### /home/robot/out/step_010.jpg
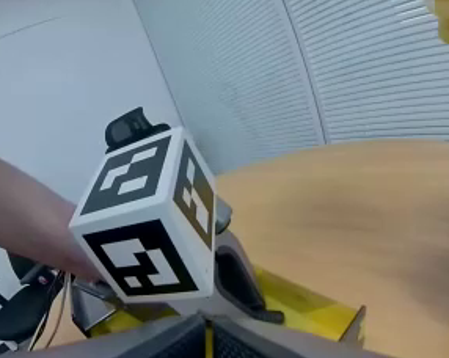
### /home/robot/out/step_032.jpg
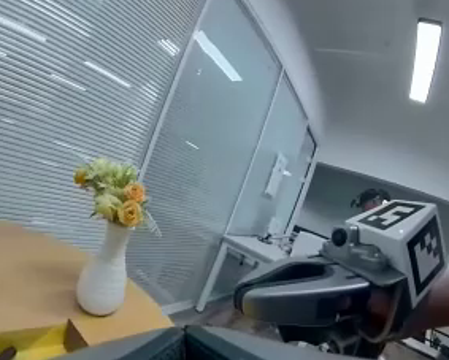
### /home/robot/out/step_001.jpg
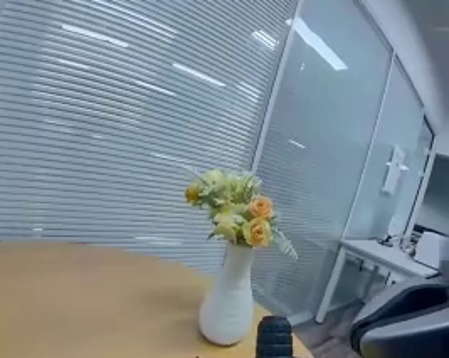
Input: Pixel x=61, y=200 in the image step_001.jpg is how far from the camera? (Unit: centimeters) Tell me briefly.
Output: About 80 centimetres.
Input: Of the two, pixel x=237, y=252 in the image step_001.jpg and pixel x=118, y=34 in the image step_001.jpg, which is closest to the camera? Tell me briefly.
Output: Going with pixel x=237, y=252 in the image step_001.jpg.
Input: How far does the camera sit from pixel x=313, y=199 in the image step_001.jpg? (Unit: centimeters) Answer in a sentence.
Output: Its depth is about 150 centimetres.
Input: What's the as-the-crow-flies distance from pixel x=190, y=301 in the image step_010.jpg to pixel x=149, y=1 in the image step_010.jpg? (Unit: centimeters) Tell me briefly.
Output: Roughly 183 centimetres.
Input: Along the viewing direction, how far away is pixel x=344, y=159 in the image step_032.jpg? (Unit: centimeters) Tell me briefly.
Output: About 363 centimetres from the camera.
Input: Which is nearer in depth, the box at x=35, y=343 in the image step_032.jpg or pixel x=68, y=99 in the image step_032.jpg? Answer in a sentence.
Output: The closer one is the box at x=35, y=343 in the image step_032.jpg.
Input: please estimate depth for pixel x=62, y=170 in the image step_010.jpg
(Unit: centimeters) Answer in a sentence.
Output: The depth is 146 centimetres.
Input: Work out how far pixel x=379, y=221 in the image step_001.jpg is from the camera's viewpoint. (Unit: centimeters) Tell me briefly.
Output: Roughly 218 centimetres from the viewpoint.
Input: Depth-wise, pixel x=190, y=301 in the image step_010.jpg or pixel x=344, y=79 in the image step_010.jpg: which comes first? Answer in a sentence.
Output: I'd say pixel x=190, y=301 in the image step_010.jpg.
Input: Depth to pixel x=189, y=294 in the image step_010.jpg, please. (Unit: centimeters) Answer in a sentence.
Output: Pixel x=189, y=294 in the image step_010.jpg sits about 13 centimetres away.
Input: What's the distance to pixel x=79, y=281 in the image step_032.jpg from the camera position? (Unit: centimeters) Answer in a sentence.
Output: It's 40 centimetres away.
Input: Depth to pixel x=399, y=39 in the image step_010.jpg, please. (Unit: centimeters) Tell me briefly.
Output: About 55 centimetres.
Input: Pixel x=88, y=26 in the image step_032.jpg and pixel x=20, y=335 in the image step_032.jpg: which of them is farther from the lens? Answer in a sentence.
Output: The farther one is pixel x=88, y=26 in the image step_032.jpg.
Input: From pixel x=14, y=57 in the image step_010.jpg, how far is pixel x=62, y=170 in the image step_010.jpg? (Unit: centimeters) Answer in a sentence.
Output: That's roughly 91 centimetres.
